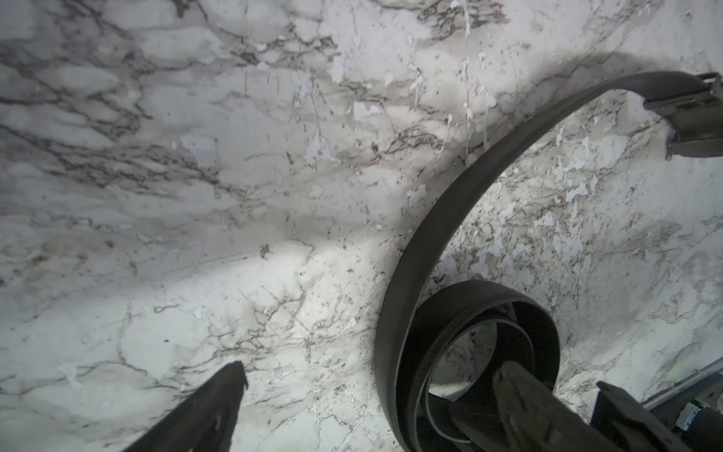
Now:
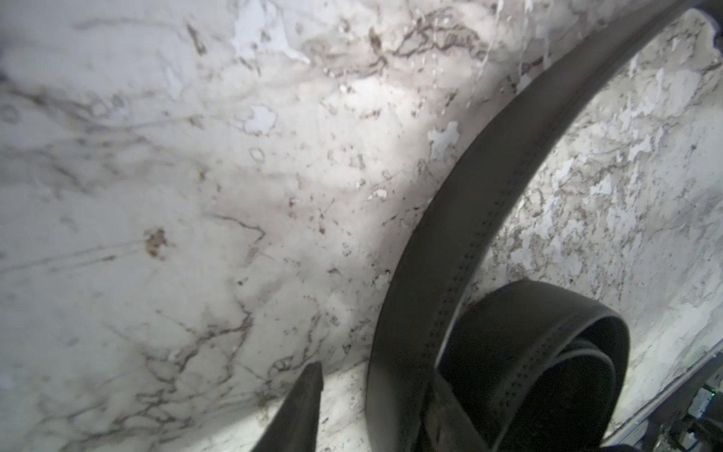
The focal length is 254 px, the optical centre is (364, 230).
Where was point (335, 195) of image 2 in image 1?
[352, 228]
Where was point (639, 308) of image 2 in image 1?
[601, 318]
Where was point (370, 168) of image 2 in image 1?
[372, 213]
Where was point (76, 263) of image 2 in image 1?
[232, 260]
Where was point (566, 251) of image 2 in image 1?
[518, 266]
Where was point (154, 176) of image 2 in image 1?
[267, 219]
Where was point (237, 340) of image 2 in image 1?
[297, 306]
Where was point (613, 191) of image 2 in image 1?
[555, 224]
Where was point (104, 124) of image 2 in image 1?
[250, 197]
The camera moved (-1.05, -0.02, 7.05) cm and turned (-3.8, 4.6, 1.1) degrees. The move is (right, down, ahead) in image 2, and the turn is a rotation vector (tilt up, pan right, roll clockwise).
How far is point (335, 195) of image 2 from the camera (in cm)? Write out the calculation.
Match in image 1: (352, 228)
Lens distortion: small
Corrected for the turn = (352, 228) rotated by (3.8, -4.6, -1.1) degrees = (331, 211)
Shift in y = 211 - 195 = 16 px
Pixels from centre = 211 - 230 = -19 px
Depth = (focal length * move down - pixels from centre * move ahead) / shift = (254 * (-0.02) - (-19) * 7.05) / 16 = (-5.08 - (-133.95)) / 16 = 128.87 / 16 = 8.1 cm
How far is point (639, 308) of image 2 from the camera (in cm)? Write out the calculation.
Match in image 1: (601, 318)
Lens distortion: small
Corrected for the turn = (601, 318) rotated by (3.8, -4.6, -1.1) degrees = (563, 290)
Shift in x = 563 - 639 = -76 px
Pixels from centre = 563 - 364 = 199 px
Depth = (focal length * move right - pixels from centre * move ahead) / shift = (254 * (-1.05) - 199 * 7.05) / (-76) = (-266.7 - 1402.95) / (-76) = -1669.65 / (-76) = 22.0 cm
